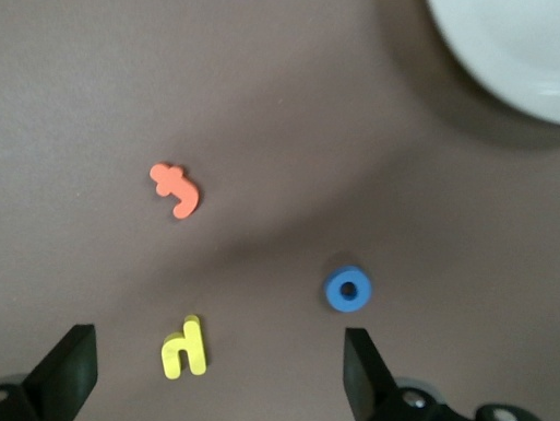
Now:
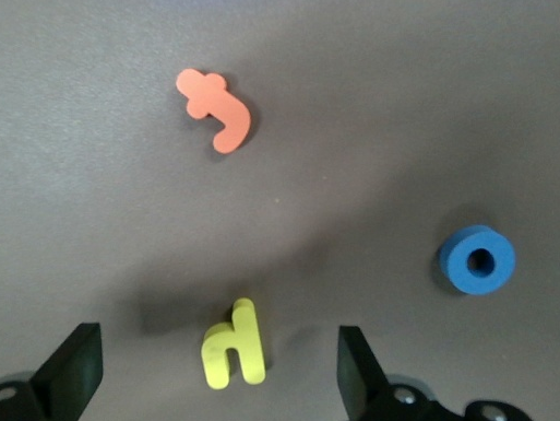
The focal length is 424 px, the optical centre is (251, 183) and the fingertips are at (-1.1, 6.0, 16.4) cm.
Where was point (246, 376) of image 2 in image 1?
[192, 370]
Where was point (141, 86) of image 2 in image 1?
[125, 174]
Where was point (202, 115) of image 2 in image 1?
[166, 193]
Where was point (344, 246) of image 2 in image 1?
[261, 279]
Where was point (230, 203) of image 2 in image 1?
[184, 250]
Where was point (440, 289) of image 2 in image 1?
[323, 308]
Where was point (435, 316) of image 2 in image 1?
[321, 326]
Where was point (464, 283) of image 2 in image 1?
[338, 304]
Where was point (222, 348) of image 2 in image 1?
[176, 349]
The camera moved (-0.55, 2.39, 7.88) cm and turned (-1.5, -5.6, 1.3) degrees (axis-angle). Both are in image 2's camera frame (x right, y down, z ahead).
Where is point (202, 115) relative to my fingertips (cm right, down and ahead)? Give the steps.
Match in image 1: (166, 193)
Lens distortion: small
With the camera's turn undone = (166, 193) rotated by (1.5, 5.6, -1.3) degrees = (209, 183)
Parallax in y = 183 - 115 = 68 px
Pixels from centre = 183 - 183 = 0 px
Depth = (focal length · move down - pixels from centre · move ahead) / parallax = (424 · 2.39 - 0 · 7.88) / 68 = (1013.36 - 0) / 68 = 1013.36 / 68 = 14.9 cm
Right of the camera = (x - centre x) · depth / focal length = (202 - 251) · 14.9 / 424 = -1.7 cm
Down from the camera = (y - centre y) · depth / focal length = (115 - 183) · 14.9 / 424 = -2.4 cm
From the fingertips = (right, down, depth) - fingertips = (-1.7, -2.4, 14.9) - (-1.1, 6.0, 16.4) = (-0.6, -8.4, -1.5) cm
Would the fingertips close on that exact spot? no
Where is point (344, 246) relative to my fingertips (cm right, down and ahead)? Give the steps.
Match in image 1: (261, 279)
Lens distortion: small
With the camera's turn undone = (261, 279) rotated by (1.5, 5.6, -1.3) degrees = (305, 267)
Parallax in x = 305 - 344 = -39 px
Pixels from centre = 305 - 251 = 54 px
Depth = (focal length · move right - pixels from centre · move ahead) / parallax = (424 · (-0.55) - 54 · 7.88) / (-39) = (-233.2 - 425.52) / (-39) = -658.72 / (-39) = 16.9 cm
Right of the camera = (x - centre x) · depth / focal length = (344 - 251) · 16.9 / 424 = 3.7 cm
Down from the camera = (y - centre y) · depth / focal length = (246 - 183) · 16.9 / 424 = 2.5 cm
From the fingertips = (right, down, depth) - fingertips = (3.7, 2.5, 16.9) - (-1.1, 6.0, 16.4) = (4.8, -3.5, 0.5) cm
Would the fingertips close on that exact spot? no
